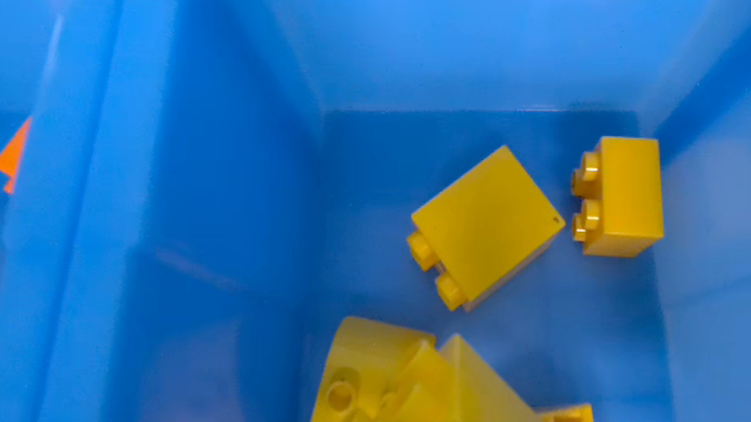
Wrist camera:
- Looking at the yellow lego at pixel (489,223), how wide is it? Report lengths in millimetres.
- About 42 mm.
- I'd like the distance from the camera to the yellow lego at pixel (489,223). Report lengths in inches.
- It's about 6.9 in away.
